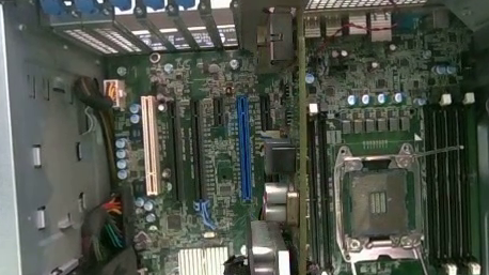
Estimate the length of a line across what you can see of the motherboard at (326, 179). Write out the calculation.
Actual size ≈ 30.4 cm
Opposite edges: (134, 192), (475, 170)
Size in pixels = √((475 - 134)² + (192 - 170)²) = 342 px
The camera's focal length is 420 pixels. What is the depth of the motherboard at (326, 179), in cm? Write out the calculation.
Depth = focal length × actual size / size in pixels = 420 × 30.4 / 342 = 37.3 cm
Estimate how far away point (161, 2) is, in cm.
25.6
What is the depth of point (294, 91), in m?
0.371
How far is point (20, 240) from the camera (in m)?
0.235
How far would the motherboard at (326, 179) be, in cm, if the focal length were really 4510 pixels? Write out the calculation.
Depth = focal length × actual size / size in pixels = 4510 × 30.4 / 342 = 400.9 cm
